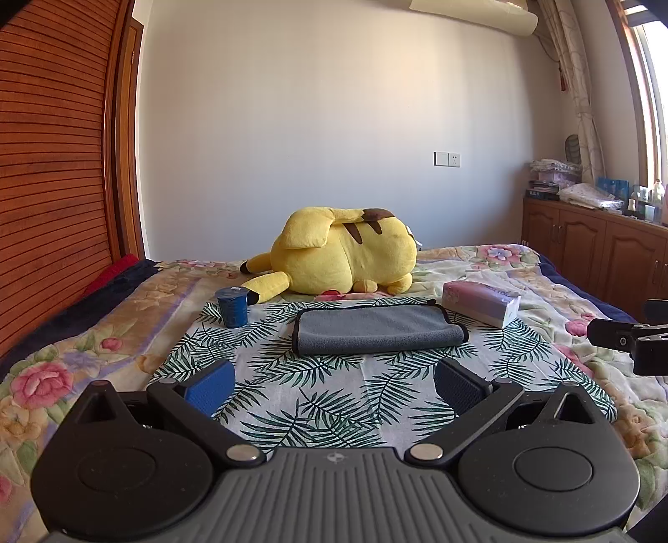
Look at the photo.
Which way does the blue cup travel if it's shoved inward, toward the photo's middle, left or right?
[a] right
[b] left
[a] right
If you stood where the camera is, facing the same way, which way, left or right, would you turn your head to look straight at the blue cup?
[a] right
[b] left
[b] left
